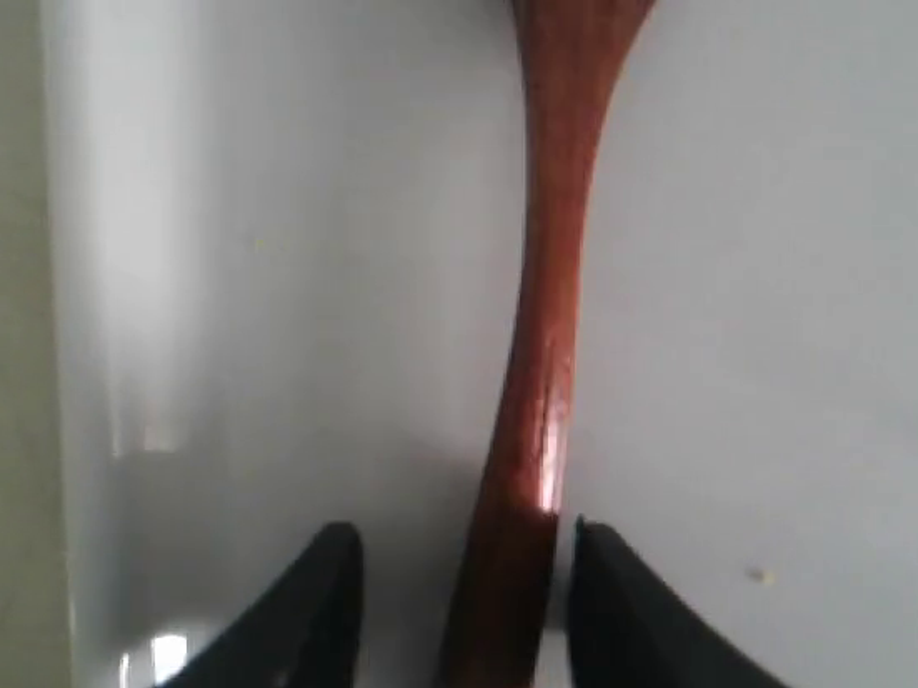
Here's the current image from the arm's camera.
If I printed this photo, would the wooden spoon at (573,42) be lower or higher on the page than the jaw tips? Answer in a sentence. The wooden spoon at (573,42) is higher in the photo.
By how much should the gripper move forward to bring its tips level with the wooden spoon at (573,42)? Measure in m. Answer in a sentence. For the fingertips to be even with the wooden spoon at (573,42), the arm must advance 0.011m.
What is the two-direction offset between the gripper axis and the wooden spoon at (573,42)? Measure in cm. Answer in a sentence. The in-plane displacement from the gripper axis to the wooden spoon at (573,42) amounts to 1.4cm to the right and 7.4cm up.
